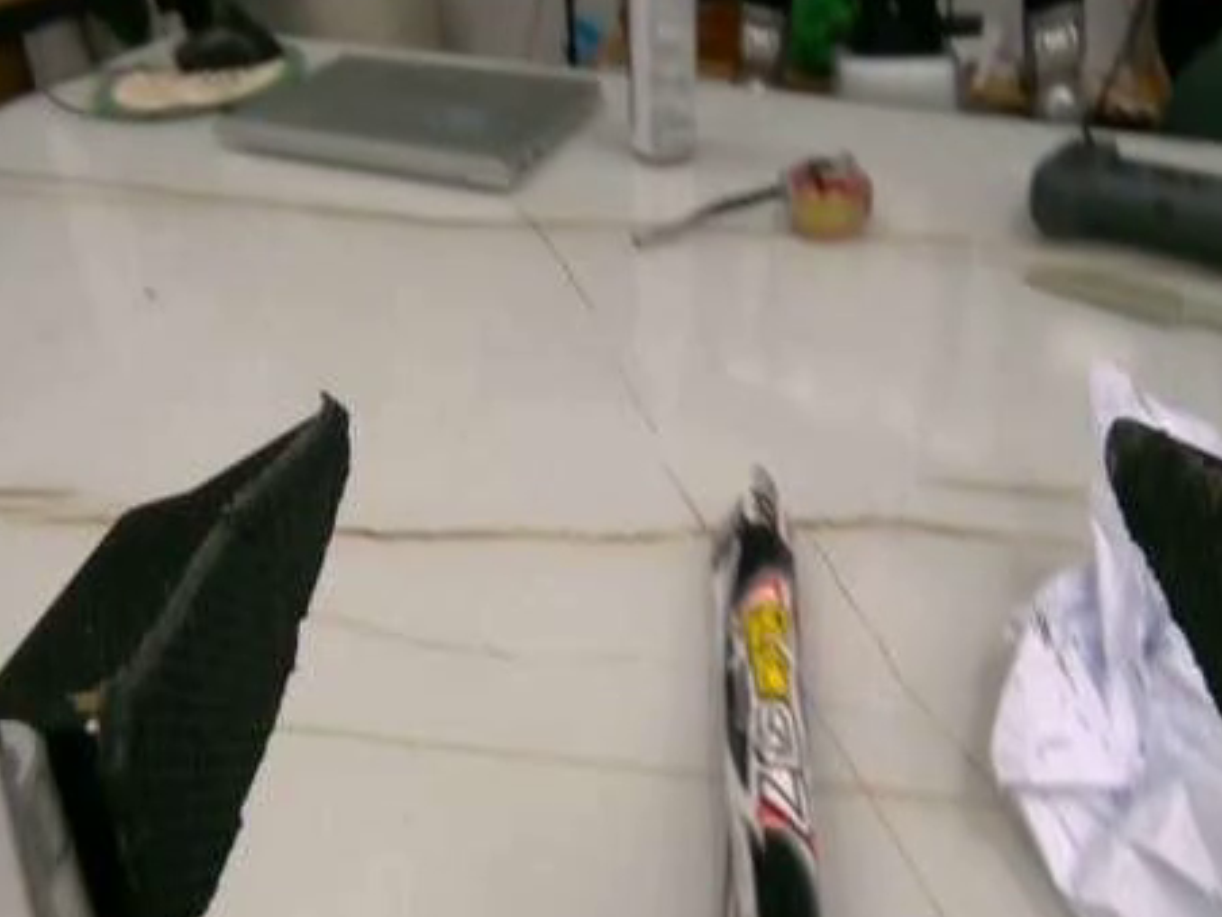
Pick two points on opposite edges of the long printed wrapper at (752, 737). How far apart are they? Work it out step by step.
Physical span ~ 3.0 cm
Opposite edges: (719, 738), (806, 736)
Apparent span = sqrt((806 - 719)**2 + (738 - 736)**2) = 87 px
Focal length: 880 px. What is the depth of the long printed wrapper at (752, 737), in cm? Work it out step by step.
Depth = focal length * physical span / apparent span = 880 * 3.0 / 87 = 30.3 cm
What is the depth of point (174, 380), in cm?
53.4
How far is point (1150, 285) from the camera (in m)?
0.558
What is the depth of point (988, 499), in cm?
42.7
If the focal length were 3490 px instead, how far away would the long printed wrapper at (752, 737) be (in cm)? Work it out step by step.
Depth = focal length * physical span / apparent span = 3490 * 3.0 / 87 = 120.3 cm
